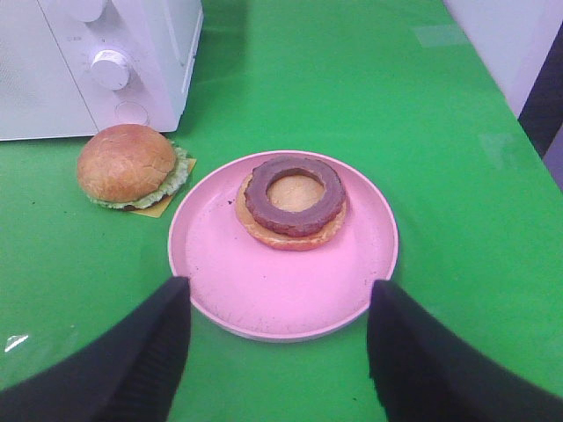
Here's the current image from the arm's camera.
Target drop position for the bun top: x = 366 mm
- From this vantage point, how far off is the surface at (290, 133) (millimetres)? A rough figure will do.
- ~516 millimetres
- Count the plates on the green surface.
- One plate
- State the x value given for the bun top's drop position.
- 366 mm
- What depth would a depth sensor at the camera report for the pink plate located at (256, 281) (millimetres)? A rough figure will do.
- ~389 millimetres
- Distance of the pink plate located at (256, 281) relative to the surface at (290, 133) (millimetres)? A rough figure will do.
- ~199 millimetres
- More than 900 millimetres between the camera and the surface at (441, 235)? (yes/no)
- no
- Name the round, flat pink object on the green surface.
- It is a pink plate.
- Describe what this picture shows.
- A pink plate holding a bun half topped with a dark ring-shaped piece sits on a green surface, with a bun top and what looks like lettuce and cheese beside it, a white box-like object with knobs behind, and two dark gripper fingers in front.
